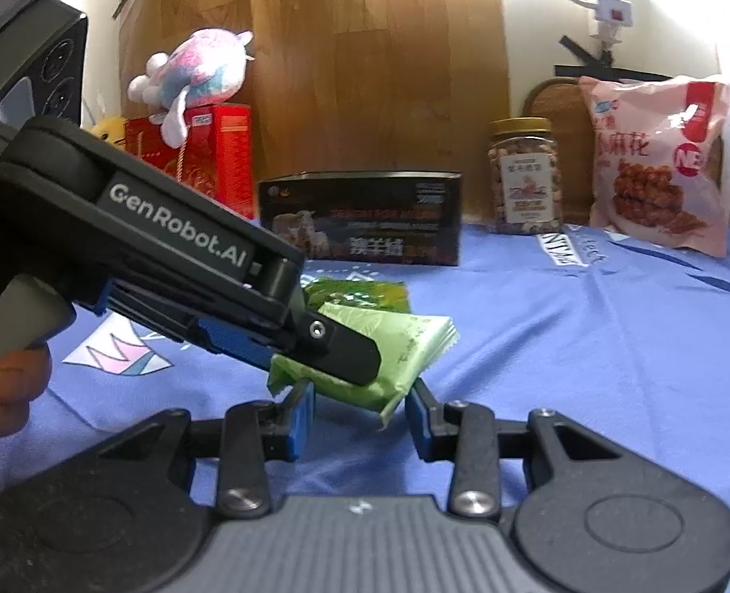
Q1. What is the direct line distance between the spot at pixel x=54, y=94 and the spot at pixel x=374, y=181 in cm?
A1. 28.1

Q2. What distance separates the spot at pixel x=294, y=162 from the camera in cm?
A2. 62.4

Q3. From the camera, how far is the spot at pixel x=54, y=94 in cm?
A3. 9.5

Q4. how much further is the red box at pixel x=211, y=161 than the spot at pixel x=50, y=168 from the cam
[cm]
A4. 46.3

Q5. So how far away from us is the spot at pixel x=374, y=181 in this picture in cm?
A5. 34.7

